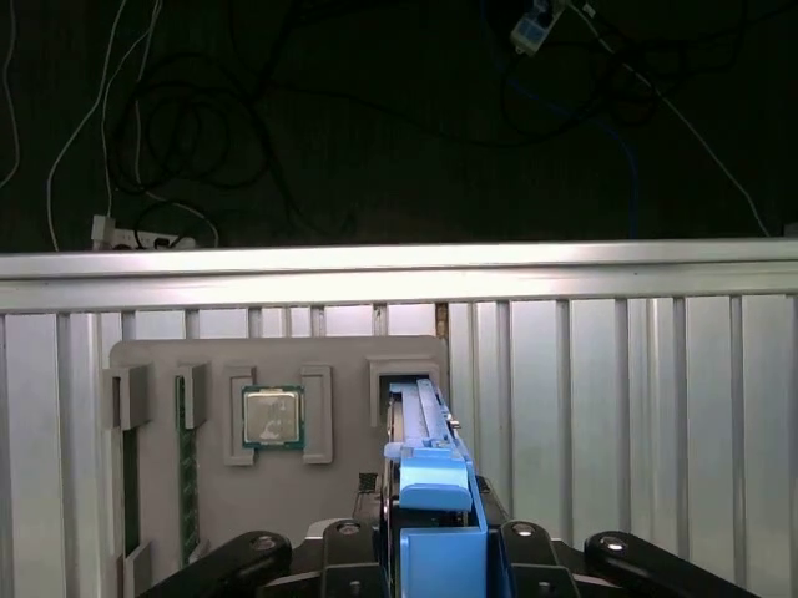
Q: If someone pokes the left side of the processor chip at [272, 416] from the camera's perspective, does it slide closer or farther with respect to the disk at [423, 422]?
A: closer
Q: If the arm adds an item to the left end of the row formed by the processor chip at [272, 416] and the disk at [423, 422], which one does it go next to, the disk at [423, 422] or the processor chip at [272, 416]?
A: the processor chip
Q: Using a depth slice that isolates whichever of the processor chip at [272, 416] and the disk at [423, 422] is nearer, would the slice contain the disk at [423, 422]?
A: yes
